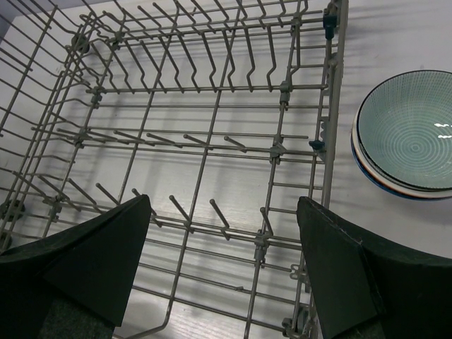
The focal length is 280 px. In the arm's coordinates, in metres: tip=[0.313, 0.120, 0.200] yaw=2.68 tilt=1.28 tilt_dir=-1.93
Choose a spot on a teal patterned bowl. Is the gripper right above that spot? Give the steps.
Teal patterned bowl: at (409, 130)
Spot straight below the gripper: (278, 242)
Gap right in the image ≈ 0.142 m
Gap up in the image ≈ 0.100 m
Image right, in the arm's axes = (cos(yaw), sin(yaw)) = (cos(2.68), sin(2.68)) = (-0.895, 0.445)
Image up, in the arm's axes = (-sin(yaw), cos(yaw)) = (-0.445, -0.895)
Move = gap right · image right + gap up · image up = 0.142 · (-0.895, 0.445) + 0.100 · (-0.445, -0.895) = (-0.172, -0.026) m
New position = tip + move = (0.313, 0.120) + (-0.172, -0.026) = (0.141, 0.094) m
Distance to move = √((-0.172)² + (-0.026)²) = 0.174 m
Lined up (within 0.02 m)? 0.174 ≥ 0.02, so no
